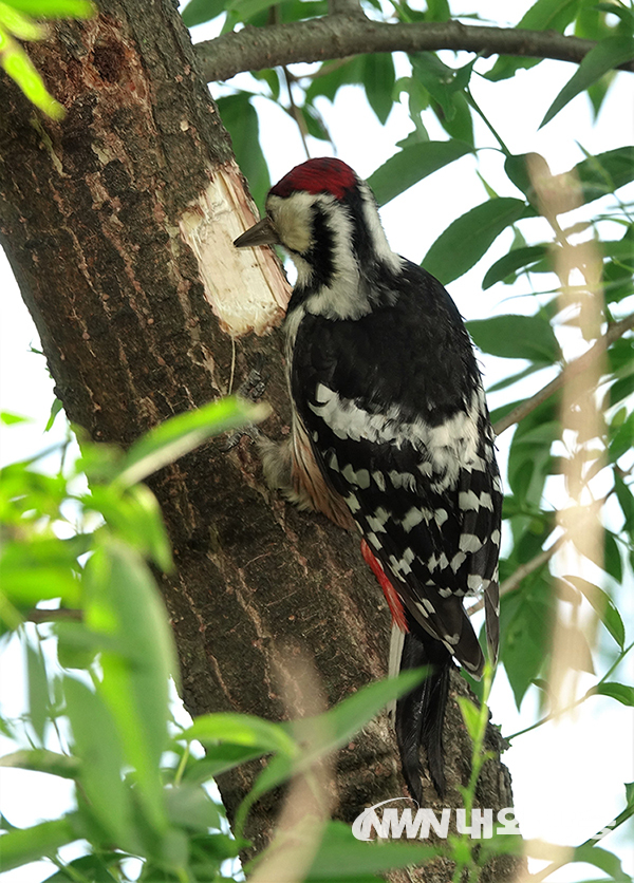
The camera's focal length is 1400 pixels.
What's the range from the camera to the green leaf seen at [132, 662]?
40.8 centimetres
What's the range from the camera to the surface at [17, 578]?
40.9 centimetres
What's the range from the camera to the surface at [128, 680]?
40.9 centimetres
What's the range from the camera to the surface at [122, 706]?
40.8 centimetres
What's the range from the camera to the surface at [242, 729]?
41.8 centimetres
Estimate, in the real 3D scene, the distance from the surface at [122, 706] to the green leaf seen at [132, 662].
1.3 centimetres
